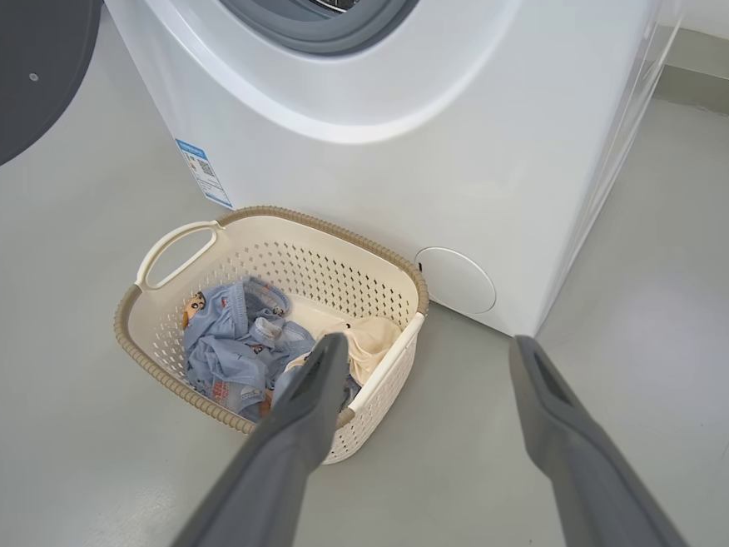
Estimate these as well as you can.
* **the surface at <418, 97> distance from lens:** 13.1 in
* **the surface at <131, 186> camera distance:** 31.2 in
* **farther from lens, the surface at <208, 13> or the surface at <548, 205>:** the surface at <208, 13>
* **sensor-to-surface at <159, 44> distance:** 18.8 in
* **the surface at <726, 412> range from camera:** 14.9 in
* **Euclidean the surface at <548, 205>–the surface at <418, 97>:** 5.3 in
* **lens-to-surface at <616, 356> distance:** 17.2 in
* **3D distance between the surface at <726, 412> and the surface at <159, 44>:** 28.4 in
